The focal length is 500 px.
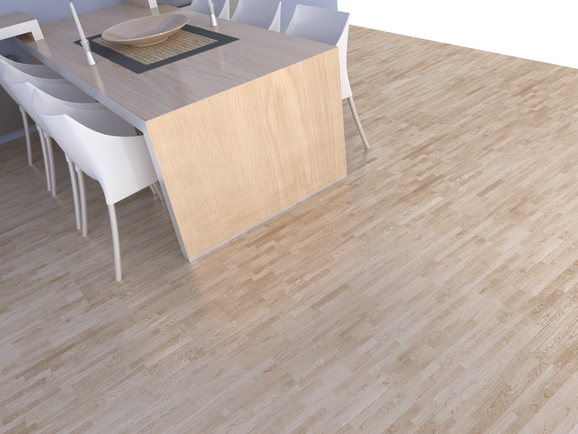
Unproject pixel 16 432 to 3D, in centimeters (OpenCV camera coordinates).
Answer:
(-94, 74, 172)

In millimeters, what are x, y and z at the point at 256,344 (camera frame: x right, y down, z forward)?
(-123, 481, 1893)

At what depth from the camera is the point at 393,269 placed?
6.98 feet

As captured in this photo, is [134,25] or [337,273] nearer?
[337,273]

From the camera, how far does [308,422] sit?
1604 mm

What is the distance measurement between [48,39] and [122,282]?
190 cm

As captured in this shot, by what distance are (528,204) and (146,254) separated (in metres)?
1.84

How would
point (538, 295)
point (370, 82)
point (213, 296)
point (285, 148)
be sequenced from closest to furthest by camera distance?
1. point (538, 295)
2. point (213, 296)
3. point (285, 148)
4. point (370, 82)

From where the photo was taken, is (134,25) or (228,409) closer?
(228,409)

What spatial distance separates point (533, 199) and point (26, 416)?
7.64 feet

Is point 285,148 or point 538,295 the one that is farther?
point 285,148

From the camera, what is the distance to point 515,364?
1.68 meters

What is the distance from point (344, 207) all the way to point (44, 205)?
1.77 m

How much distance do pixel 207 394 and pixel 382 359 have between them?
2.05 ft

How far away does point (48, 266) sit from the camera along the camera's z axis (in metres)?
2.46

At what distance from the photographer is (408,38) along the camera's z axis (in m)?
4.57

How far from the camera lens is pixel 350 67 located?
13.6 feet

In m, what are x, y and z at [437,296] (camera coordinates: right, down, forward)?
(0.58, 0.31, 1.97)

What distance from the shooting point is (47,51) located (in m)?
2.98

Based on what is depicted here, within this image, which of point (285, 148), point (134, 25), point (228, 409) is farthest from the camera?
point (134, 25)

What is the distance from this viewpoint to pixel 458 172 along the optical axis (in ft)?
8.76

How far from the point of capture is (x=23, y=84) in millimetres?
2307

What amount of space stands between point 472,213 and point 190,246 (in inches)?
52.4
